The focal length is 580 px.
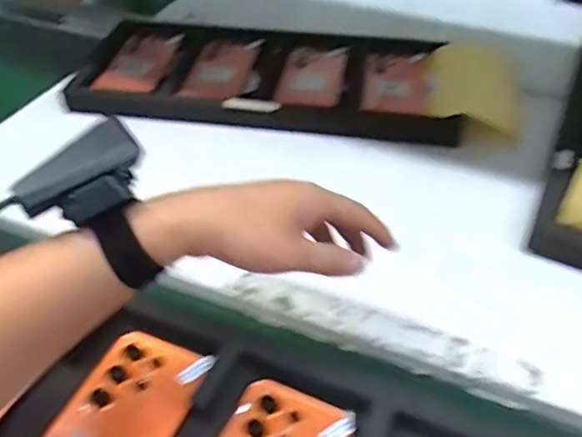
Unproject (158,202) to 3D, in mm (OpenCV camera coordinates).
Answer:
(-75, -9, 329)

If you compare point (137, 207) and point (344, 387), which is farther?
point (344, 387)

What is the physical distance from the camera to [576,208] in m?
0.502

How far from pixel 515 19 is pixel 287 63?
486mm

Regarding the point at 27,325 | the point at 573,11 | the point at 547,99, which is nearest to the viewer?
the point at 27,325

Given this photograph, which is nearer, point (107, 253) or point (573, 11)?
point (107, 253)

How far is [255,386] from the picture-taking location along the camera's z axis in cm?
41.4

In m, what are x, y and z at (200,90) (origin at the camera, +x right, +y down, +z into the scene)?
(-0.114, -0.161, 0.732)

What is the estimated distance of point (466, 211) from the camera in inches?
23.46

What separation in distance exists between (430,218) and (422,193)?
0.122 ft

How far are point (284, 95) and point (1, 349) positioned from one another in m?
0.499

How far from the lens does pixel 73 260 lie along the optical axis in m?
0.309

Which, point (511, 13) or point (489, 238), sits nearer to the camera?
point (489, 238)

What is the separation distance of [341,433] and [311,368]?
5.7 cm

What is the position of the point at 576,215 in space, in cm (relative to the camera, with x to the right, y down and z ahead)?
(24.8, -0.3, 50.5)

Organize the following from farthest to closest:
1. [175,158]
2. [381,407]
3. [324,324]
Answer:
[175,158]
[324,324]
[381,407]

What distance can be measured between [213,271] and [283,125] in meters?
0.205

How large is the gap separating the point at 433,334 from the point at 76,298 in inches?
11.64

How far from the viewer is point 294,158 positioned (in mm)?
656

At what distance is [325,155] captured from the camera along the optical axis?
2.153 feet

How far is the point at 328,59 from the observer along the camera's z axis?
0.799m

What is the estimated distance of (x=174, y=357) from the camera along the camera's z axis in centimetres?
43.6

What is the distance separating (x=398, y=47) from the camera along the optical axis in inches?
32.51
